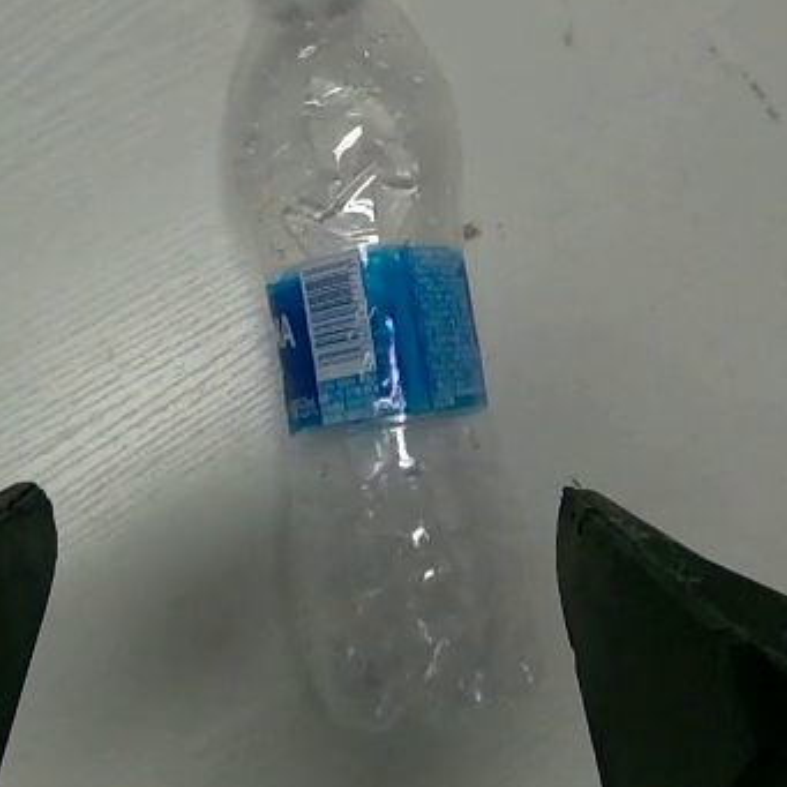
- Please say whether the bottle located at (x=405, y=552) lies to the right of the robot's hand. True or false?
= True
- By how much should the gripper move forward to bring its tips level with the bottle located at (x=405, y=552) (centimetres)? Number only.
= 6.3
